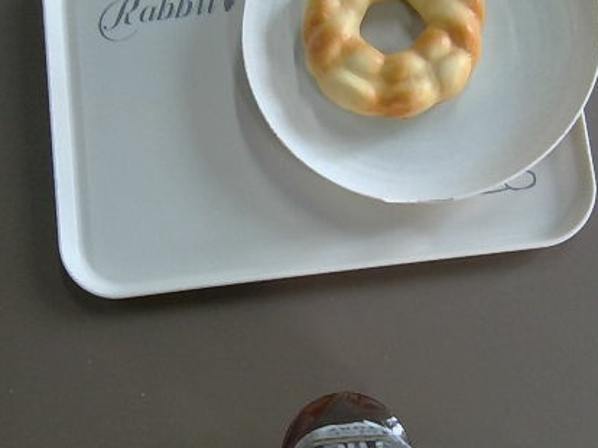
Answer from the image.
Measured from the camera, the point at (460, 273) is 15.0 in away.
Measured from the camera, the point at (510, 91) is 15.2 in away.
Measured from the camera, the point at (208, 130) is 15.9 in away.
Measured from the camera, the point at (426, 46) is 14.6 in away.
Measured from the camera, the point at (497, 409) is 14.4 in away.
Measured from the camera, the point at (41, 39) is 16.7 in away.
